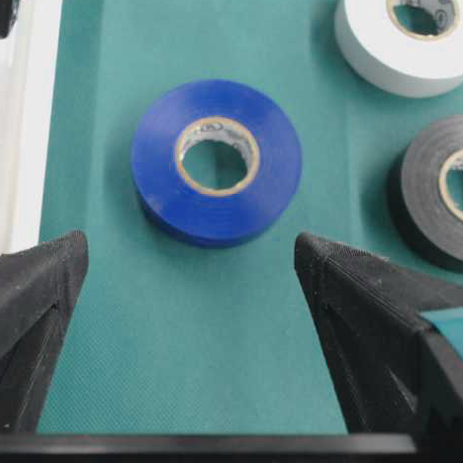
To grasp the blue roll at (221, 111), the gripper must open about 7.3 cm.
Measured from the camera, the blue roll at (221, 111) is 27.7 cm away.
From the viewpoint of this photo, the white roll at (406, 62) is 28.8 cm away.
